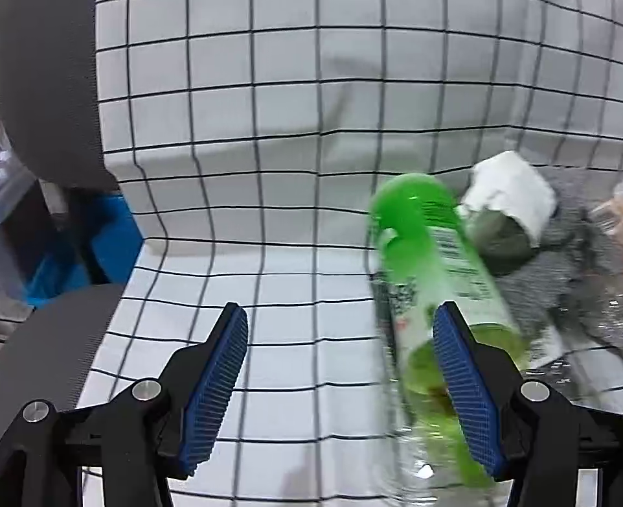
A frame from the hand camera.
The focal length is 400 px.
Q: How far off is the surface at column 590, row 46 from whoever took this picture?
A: Roughly 25.9 centimeters.
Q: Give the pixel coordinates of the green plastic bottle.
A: column 425, row 276
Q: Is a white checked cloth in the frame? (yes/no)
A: Yes.
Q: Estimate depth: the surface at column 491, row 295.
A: Roughly 19.1 centimeters.
